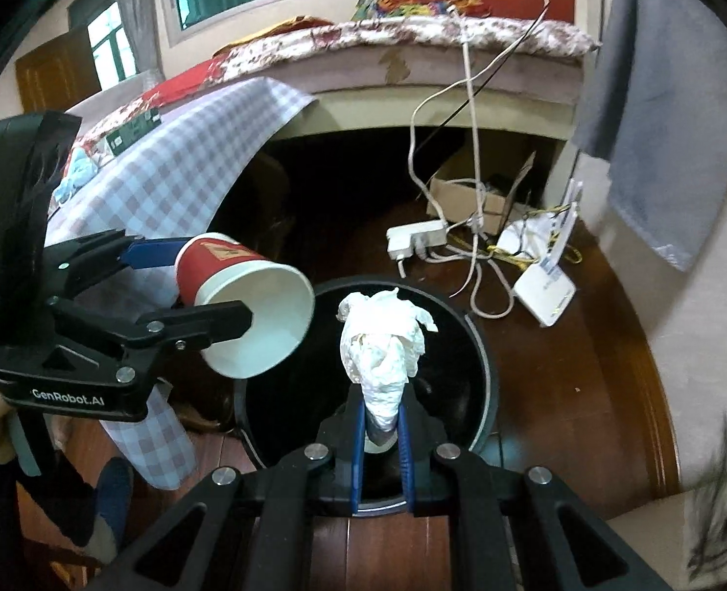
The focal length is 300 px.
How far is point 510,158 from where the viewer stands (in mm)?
743

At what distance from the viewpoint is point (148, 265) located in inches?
6.20

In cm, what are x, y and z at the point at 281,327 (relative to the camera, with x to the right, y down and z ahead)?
(-4.6, 1.7, 16.1)

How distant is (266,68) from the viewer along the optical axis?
465 mm

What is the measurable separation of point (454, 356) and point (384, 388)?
0.752 feet

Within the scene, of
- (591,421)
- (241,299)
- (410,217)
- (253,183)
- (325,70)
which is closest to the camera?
(241,299)

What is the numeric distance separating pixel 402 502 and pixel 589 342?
527 mm

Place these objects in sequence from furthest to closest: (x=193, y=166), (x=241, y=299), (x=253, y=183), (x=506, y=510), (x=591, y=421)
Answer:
1. (x=253, y=183)
2. (x=591, y=421)
3. (x=193, y=166)
4. (x=241, y=299)
5. (x=506, y=510)

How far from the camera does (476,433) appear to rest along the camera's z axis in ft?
0.684

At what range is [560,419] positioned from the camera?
405mm

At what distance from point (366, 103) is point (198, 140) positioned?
1.294ft

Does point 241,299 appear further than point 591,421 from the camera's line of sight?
No

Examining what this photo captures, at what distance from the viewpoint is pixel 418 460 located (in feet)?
0.234

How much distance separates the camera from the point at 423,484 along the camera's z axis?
0.063m

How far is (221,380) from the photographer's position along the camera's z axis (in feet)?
1.390

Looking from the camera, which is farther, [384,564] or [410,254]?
[410,254]

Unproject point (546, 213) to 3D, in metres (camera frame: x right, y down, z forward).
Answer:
(0.500, -0.236, 0.701)

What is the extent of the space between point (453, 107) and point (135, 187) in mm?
596

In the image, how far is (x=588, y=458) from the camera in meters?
0.346

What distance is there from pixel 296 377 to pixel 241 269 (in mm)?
259

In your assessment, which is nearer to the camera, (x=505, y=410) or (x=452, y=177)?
(x=505, y=410)

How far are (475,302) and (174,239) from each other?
0.544 m

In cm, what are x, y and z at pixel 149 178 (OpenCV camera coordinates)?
(-21.1, -11.9, 22.5)
